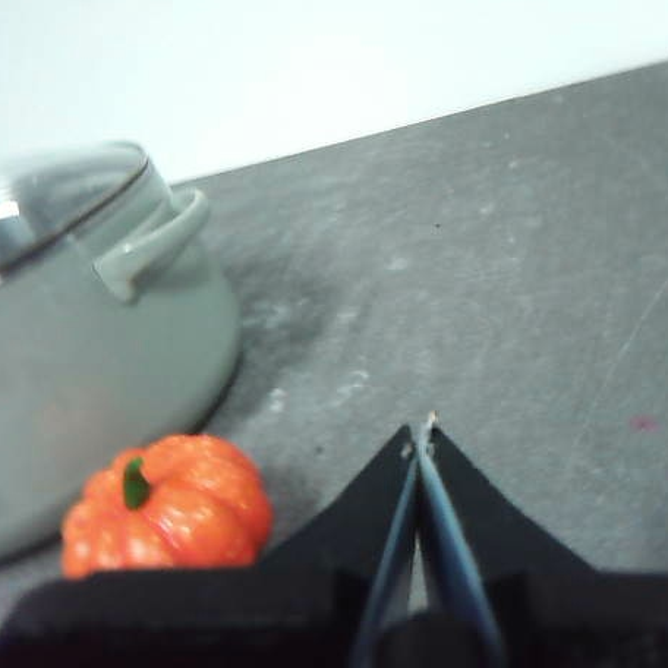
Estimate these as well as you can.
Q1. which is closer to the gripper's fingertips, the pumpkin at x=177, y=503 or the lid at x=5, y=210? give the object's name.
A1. pumpkin

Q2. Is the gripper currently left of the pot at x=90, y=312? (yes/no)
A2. No.

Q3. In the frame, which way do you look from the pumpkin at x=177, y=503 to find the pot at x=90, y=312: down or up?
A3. up

